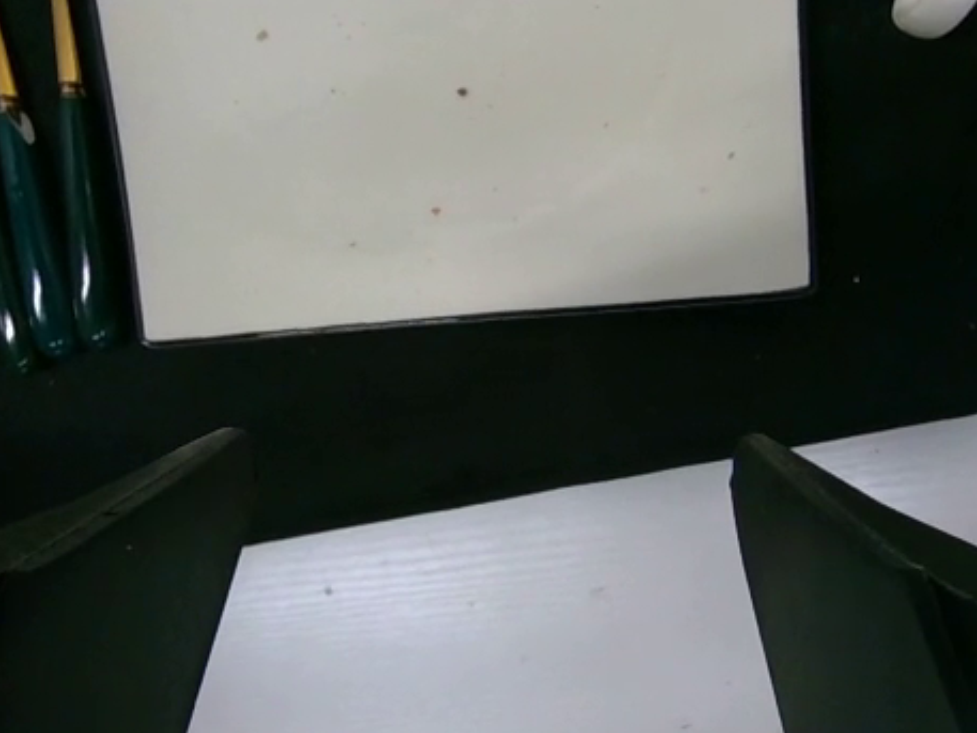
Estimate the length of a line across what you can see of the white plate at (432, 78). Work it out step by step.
Physical size ≈ 20.8 cm
Edge pixels: (115, 89), (798, 62)
Size in the image = √((798 − 115)² + (89 − 62)²) = 684 px
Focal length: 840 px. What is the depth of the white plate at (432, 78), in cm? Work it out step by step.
Distance = focal length × physical size ÷ size in the image = 840 × 20.8 ÷ 684 = 25.5 cm
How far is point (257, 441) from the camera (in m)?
0.291
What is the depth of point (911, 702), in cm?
7.8
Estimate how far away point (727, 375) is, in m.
0.272
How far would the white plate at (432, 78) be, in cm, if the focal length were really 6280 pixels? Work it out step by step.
Distance = focal length × physical size ÷ size in the image = 6280 × 20.8 ÷ 684 = 191.0 cm
